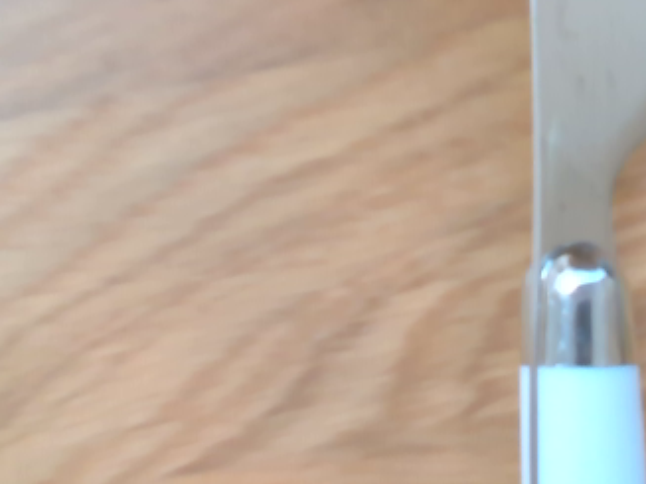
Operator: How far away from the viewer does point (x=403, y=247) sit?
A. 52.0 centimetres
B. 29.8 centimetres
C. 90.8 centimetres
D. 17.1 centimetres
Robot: D
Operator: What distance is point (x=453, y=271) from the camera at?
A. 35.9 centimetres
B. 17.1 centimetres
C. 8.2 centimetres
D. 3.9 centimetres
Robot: B
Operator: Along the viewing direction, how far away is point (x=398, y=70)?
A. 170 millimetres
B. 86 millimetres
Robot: A
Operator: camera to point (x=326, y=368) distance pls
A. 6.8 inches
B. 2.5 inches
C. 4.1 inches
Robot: A
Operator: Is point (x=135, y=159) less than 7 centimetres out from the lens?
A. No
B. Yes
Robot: A
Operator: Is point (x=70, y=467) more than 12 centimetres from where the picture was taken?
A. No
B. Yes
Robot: B
